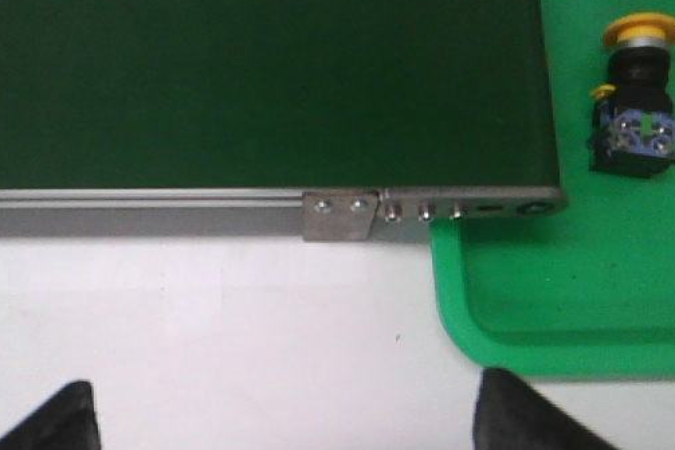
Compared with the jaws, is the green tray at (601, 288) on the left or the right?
right
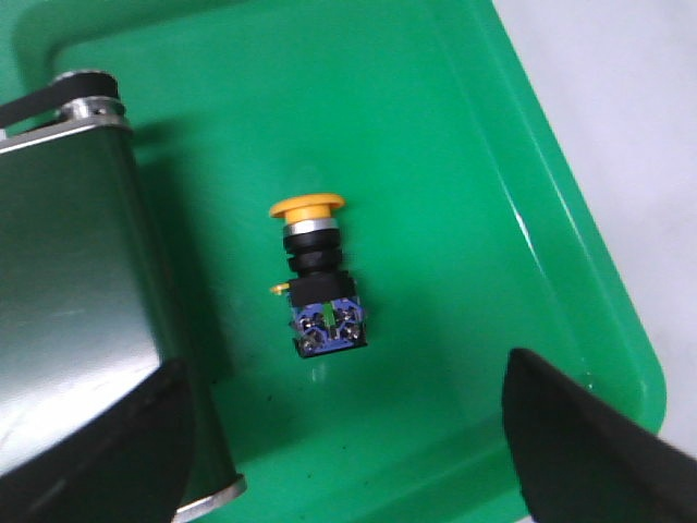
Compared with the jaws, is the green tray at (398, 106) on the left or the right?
right
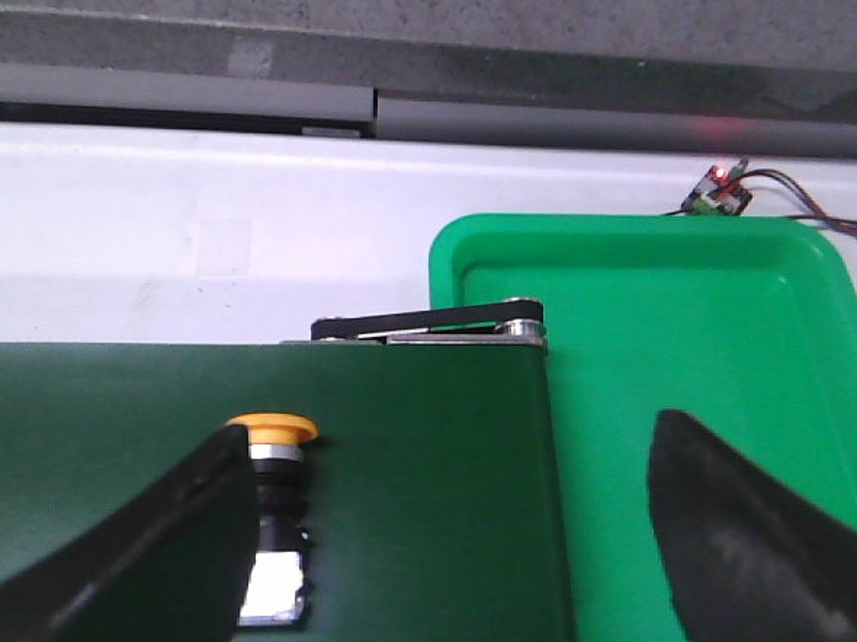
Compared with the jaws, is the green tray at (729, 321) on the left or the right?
right
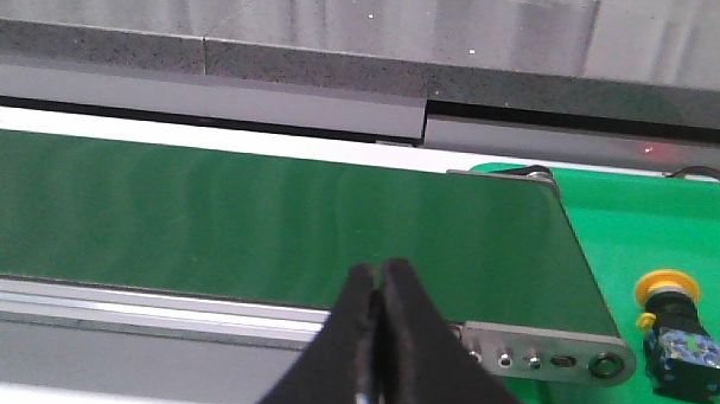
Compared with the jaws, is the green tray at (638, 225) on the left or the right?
right
